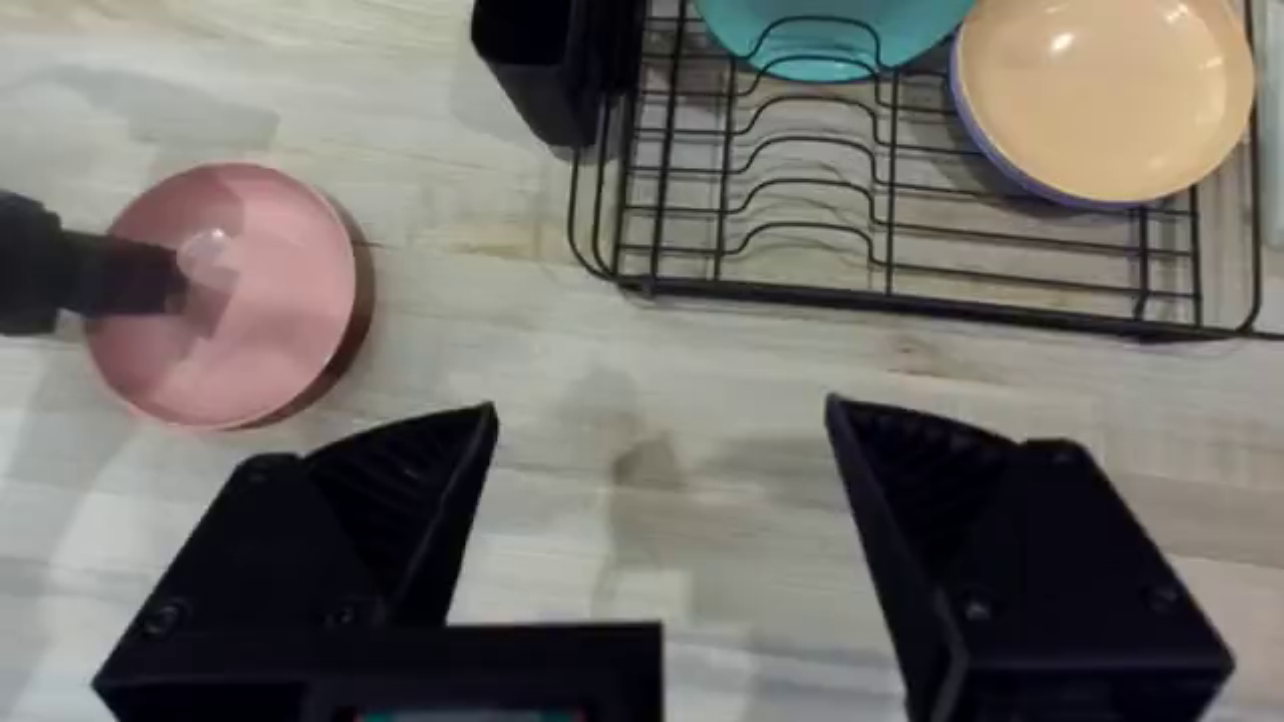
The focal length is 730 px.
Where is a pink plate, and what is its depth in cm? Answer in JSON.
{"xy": [211, 368], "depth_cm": 48.3}
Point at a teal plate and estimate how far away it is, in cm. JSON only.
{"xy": [805, 49], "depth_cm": 49.1}
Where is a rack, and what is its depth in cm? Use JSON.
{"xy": [777, 191], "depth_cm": 49.4}
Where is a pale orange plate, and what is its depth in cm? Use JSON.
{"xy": [1104, 83], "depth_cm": 46.9}
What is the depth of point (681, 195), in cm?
49.4
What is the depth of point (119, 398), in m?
0.453
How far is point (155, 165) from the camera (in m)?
0.509
